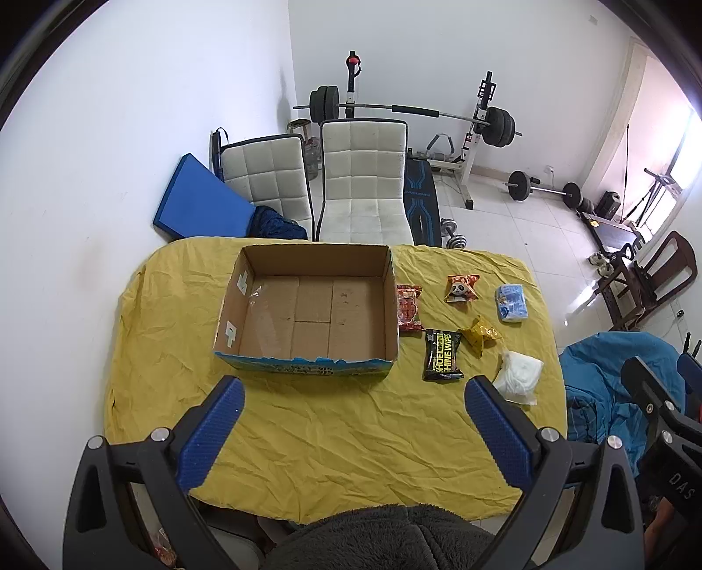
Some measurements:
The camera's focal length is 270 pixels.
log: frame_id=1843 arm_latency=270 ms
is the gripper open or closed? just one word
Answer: open
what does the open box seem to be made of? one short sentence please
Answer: it seems to be made of cardboard.
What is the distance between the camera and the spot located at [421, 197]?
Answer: 1.657 meters or so.
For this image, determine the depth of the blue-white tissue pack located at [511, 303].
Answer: Roughly 0.566 meters from the viewpoint.
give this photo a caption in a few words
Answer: snack packs beside an empty box
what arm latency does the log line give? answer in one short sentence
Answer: the arm latency is 270 ms.
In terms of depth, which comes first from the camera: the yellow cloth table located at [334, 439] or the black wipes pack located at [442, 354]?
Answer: I'd say the yellow cloth table.
